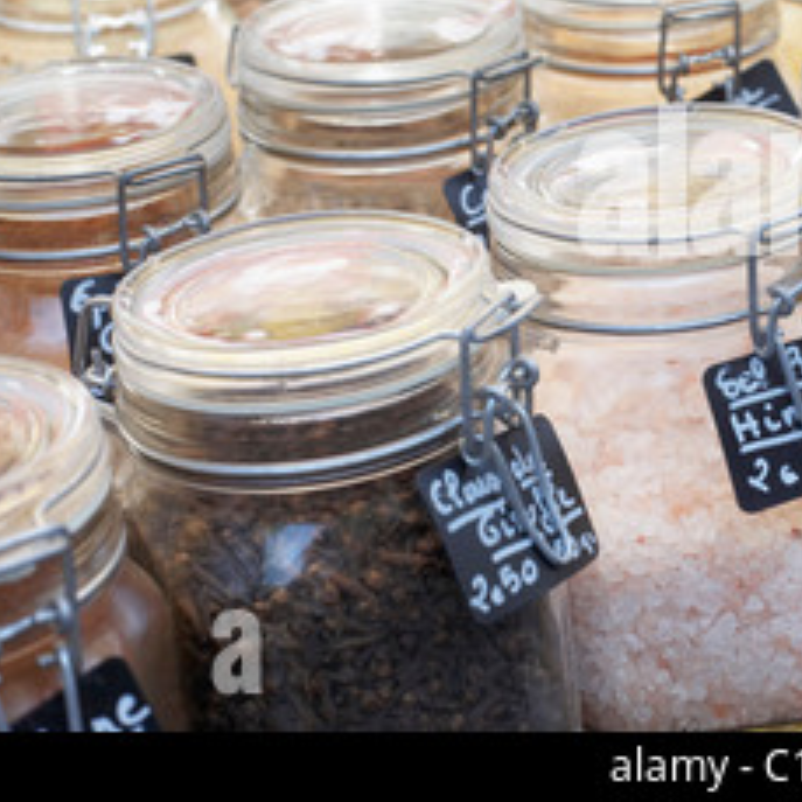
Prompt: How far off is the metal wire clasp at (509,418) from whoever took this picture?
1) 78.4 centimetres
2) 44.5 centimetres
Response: 1

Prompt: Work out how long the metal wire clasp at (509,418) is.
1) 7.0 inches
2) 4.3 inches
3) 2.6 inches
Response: 3

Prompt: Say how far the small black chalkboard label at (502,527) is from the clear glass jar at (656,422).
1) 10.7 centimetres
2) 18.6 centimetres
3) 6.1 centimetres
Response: 3

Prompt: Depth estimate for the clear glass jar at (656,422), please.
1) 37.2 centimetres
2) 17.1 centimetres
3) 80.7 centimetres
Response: 3

